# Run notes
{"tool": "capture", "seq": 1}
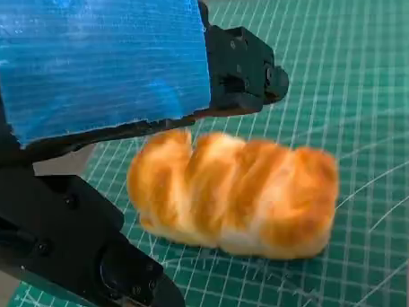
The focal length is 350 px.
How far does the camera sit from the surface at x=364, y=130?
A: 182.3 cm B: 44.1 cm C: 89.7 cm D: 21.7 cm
D
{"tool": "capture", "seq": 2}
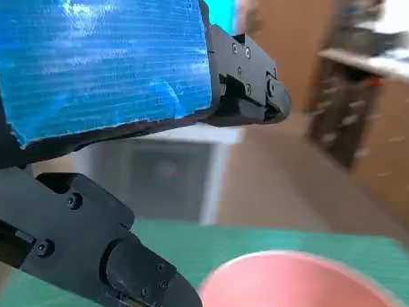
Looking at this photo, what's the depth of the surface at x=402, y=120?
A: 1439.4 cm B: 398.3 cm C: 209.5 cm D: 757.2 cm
C
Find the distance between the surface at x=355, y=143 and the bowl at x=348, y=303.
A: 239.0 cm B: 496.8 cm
A
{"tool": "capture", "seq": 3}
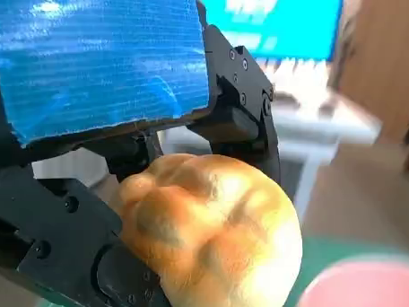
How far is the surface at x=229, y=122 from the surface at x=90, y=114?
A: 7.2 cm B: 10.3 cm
A
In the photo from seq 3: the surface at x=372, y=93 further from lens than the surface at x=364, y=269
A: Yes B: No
A
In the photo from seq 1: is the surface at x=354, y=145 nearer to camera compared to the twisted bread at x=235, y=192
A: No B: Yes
A
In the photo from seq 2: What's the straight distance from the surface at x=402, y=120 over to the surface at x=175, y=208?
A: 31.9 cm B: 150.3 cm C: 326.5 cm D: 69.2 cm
B
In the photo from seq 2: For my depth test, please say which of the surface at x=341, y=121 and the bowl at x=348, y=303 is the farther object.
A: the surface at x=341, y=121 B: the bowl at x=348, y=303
A
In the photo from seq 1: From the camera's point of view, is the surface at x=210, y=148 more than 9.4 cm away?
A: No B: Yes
B
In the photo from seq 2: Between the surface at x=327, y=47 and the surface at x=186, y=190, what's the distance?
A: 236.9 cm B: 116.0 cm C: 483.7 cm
A
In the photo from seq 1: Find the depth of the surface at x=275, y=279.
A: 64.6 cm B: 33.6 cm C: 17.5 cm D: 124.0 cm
C
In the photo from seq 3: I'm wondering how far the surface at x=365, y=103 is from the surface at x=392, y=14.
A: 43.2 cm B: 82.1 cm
B
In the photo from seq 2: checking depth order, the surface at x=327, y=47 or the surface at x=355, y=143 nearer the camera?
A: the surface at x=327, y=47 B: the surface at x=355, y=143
B
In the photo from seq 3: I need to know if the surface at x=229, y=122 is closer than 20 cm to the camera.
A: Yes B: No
A
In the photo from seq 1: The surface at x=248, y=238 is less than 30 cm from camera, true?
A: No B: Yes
B
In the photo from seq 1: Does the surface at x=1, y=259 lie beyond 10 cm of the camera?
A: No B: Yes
A
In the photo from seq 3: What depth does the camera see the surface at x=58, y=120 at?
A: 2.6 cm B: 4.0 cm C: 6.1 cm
C
